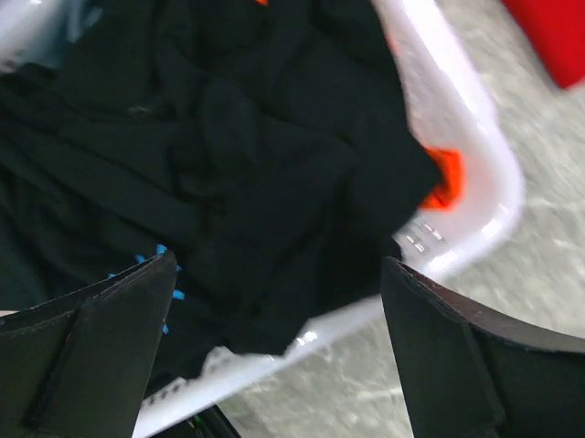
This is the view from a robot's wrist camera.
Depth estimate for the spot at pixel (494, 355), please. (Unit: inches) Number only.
2.6
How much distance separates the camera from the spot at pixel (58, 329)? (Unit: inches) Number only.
3.0
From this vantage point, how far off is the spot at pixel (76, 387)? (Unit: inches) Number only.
3.2
